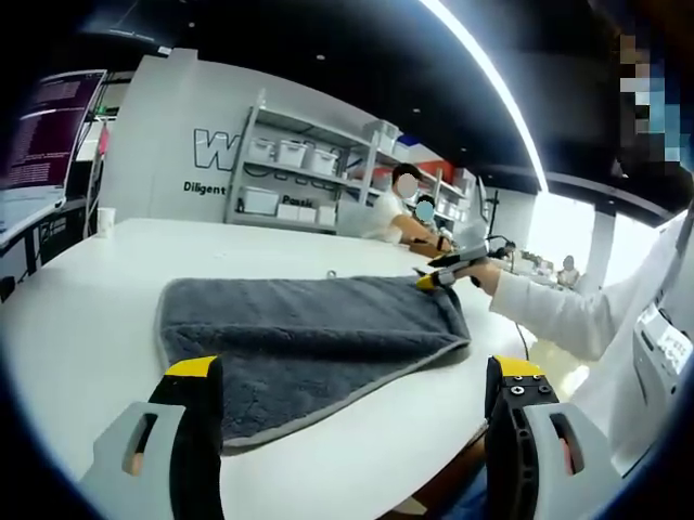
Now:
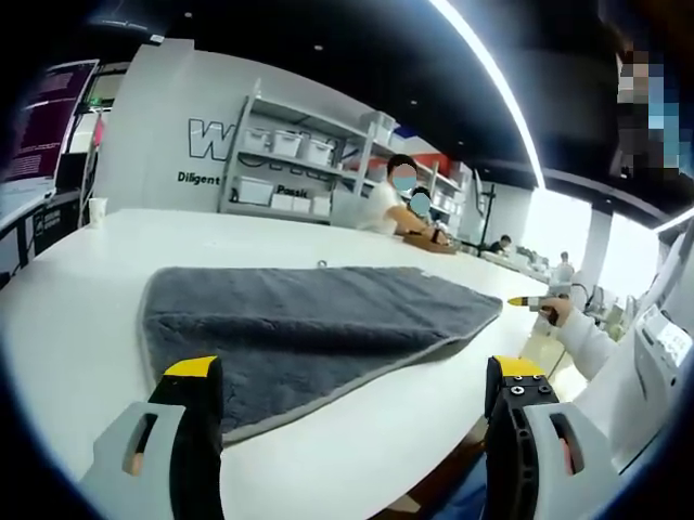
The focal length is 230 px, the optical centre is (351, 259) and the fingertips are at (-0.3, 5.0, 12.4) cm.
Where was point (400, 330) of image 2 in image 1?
[410, 337]
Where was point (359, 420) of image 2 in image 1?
[374, 422]
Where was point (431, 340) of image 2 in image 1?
[439, 345]
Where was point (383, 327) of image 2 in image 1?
[393, 334]
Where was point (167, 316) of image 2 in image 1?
[185, 327]
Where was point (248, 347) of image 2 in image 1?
[267, 355]
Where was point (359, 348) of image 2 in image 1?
[371, 354]
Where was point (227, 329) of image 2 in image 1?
[245, 339]
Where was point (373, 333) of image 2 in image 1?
[384, 339]
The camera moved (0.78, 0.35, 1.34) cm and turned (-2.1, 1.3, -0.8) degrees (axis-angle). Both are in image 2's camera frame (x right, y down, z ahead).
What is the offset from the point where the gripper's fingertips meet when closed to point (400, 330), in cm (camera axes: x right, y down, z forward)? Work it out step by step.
Same point in image 1: (410, 337)
Lens distortion: small
With the camera's turn undone = (410, 337) rotated by (2.1, -1.3, 0.8) degrees = (403, 328)
Parallax in x = 403 - 400 = 3 px, too small to triangulate
Estimated depth ≈ 26.0 cm
Right of the camera ≈ 5.9 cm
Down from the camera ≈ 8.6 cm
Offset = (right, down, depth) - fingertips = (5.9, 8.6, 26.0) - (-0.3, 5.0, 12.4) = (6.2, 3.6, 13.6) cm
Between the fingers? no
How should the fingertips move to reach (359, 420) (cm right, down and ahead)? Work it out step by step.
Same point in image 1: (374, 422)
Lens distortion: too large to triangulate
Estimated depth ≈ 15.1 cm
Right of the camera ≈ 0.7 cm
Down from the camera ≈ 13.0 cm
Offset = (right, down, depth) - fingertips = (0.7, 13.0, 15.1) - (-0.3, 5.0, 12.4) = (1.0, 8.0, 2.7) cm
Between the fingers? no
